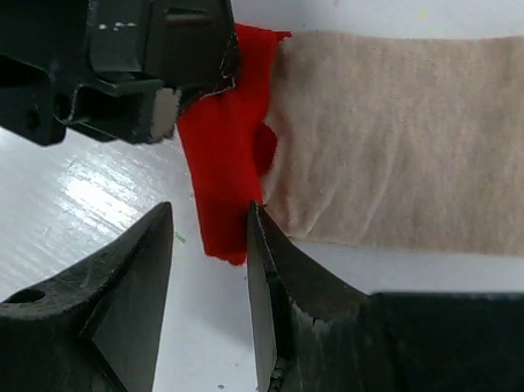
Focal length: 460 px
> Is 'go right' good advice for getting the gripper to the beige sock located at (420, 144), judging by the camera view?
yes
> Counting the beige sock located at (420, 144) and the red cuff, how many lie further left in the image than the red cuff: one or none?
none
